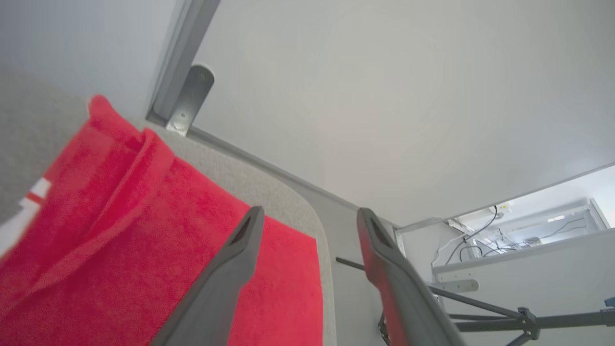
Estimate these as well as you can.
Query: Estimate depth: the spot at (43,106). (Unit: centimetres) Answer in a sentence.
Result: The distance from the camera to the spot at (43,106) is 17 centimetres.
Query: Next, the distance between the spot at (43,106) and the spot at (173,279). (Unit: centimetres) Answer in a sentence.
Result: The vector from the spot at (43,106) to the spot at (173,279) has a length of 17 centimetres.
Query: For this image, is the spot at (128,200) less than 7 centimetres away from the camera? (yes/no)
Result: no
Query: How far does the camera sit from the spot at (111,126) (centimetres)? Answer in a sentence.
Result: Relative to the camera, the spot at (111,126) sits at a depth of 15 centimetres.
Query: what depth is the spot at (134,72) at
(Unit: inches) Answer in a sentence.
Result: Measured from the camera, the spot at (134,72) is 13 inches away.
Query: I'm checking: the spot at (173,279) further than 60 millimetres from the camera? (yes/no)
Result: yes
